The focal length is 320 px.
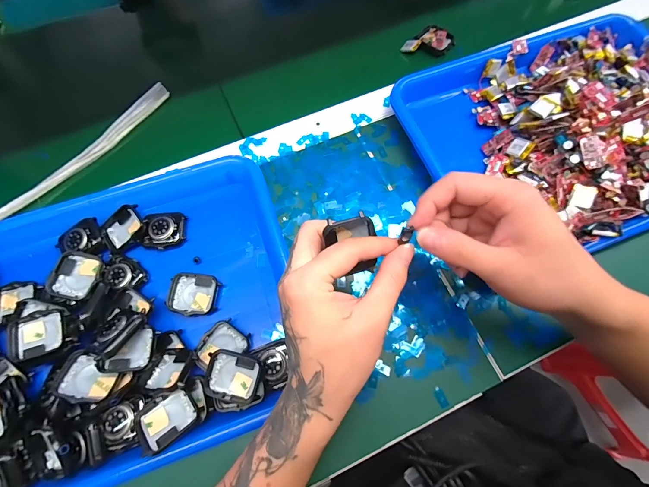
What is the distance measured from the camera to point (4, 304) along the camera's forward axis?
0.294 m

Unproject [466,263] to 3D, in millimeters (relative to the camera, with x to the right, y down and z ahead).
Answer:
(92, 13, 206)

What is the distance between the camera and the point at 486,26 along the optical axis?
3.960ft

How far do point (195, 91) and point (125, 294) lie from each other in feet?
2.990

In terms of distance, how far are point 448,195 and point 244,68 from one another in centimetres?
101.0

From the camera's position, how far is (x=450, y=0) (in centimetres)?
111.2

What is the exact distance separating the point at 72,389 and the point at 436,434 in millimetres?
352

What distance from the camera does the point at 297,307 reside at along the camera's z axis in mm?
191

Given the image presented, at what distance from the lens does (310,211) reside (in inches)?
13.31

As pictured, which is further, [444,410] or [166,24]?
[166,24]

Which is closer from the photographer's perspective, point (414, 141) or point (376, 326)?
point (376, 326)

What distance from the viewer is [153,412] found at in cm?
25.5

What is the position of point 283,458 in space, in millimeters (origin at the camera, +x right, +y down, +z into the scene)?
(-25, 131, 192)

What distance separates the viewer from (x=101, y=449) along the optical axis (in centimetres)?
24.1

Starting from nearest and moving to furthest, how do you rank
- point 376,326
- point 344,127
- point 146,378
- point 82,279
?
point 376,326, point 146,378, point 82,279, point 344,127

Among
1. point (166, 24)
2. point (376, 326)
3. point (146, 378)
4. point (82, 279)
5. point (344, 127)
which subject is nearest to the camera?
point (376, 326)

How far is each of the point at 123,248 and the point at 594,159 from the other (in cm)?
45.9

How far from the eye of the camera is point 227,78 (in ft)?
3.322

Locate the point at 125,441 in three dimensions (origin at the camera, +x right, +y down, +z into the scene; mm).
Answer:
(-157, 156, 249)

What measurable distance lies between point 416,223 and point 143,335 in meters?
0.244

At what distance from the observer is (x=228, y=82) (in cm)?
101.7

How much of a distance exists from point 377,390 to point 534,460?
222mm

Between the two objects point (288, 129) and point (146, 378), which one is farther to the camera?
point (288, 129)
